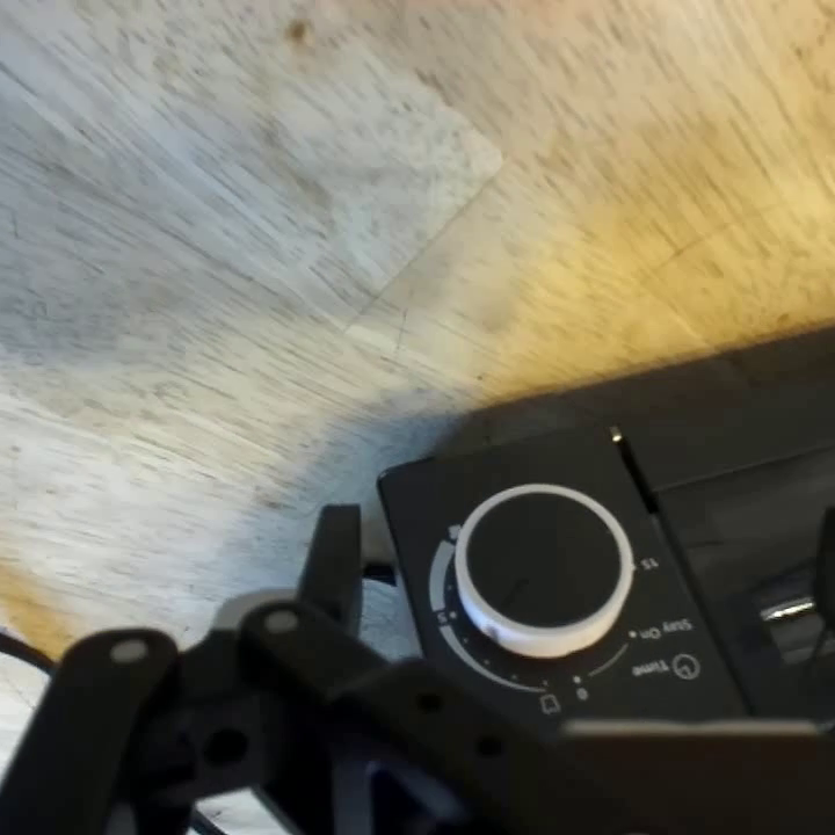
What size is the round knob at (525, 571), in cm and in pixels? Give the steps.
Physical size ≈ 4.6 cm
Edges: (455, 571), (632, 571)
Size in the image = 632 - 455 = 177 px
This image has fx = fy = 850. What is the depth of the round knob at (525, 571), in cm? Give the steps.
Depth = focal length · physical size / size in the image = 850 · 4.6 / 177 = 22.1 cm
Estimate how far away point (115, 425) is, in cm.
24.7
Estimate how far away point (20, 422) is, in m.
0.24
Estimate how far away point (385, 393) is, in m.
0.26
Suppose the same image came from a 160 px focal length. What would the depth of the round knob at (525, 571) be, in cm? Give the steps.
Depth = focal length · physical size / size in the image = 160 · 4.6 / 177 = 4.2 cm
